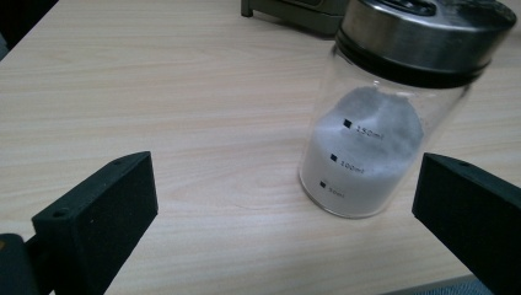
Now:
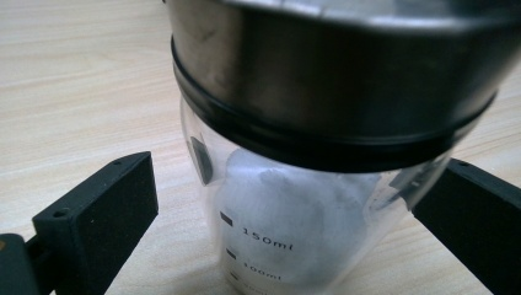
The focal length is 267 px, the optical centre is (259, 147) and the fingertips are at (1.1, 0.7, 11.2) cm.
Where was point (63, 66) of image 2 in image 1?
[173, 55]
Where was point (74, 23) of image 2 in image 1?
[177, 26]
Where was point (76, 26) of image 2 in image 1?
[179, 28]
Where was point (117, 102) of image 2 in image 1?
[215, 82]
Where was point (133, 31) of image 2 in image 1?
[221, 35]
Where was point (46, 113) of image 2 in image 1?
[165, 84]
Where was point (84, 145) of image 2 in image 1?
[199, 108]
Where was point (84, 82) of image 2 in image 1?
[189, 67]
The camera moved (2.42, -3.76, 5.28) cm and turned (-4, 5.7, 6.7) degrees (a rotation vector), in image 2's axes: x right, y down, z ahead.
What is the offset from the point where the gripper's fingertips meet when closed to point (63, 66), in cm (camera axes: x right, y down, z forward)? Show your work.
Match in image 1: (173, 55)
Lens distortion: small
Without the rotation = (173, 55) rotated by (4, -5.7, -6.7) degrees = (128, 42)
Disparity in x = 128 - 63 = 65 px
Pixels from centre = 128 - 259 = -131 px
Depth = (focal length · move right - pixels from centre · move ahead) / disparity = (267 · 2.42 - (-131) · 5.28) / 65 = (646.14 - (-691.68)) / 65 = 1337.82 / 65 = 20.6 cm
Right of the camera ≈ -15.3 cm
Down from the camera ≈ -6.3 cm
Offset = (right, down, depth) - fingertips = (-15.3, -6.3, 20.6) - (1.1, 0.7, 11.2) = (-16.4, -7.0, 9.4) cm
Between the fingers? no
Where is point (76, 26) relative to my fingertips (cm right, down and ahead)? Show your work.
Match in image 1: (179, 28)
Lens distortion: small
Without the rotation = (179, 28) rotated by (4, -5.7, -6.7) degrees = (130, 12)
Disparity in x = 130 - 76 = 54 px
Pixels from centre = 130 - 259 = -129 px
Depth = (focal length · move right - pixels from centre · move ahead) / disparity = (267 · 2.42 - (-129) · 5.28) / 54 = (646.14 - (-681.12)) / 54 = 1327.26 / 54 = 24.6 cm
Right of the camera ≈ -17.0 cm
Down from the camera ≈ -11.3 cm
Offset = (right, down, depth) - fingertips = (-17.0, -11.3, 24.6) - (1.1, 0.7, 11.2) = (-18.1, -12.0, 13.4) cm
Between the fingers? no
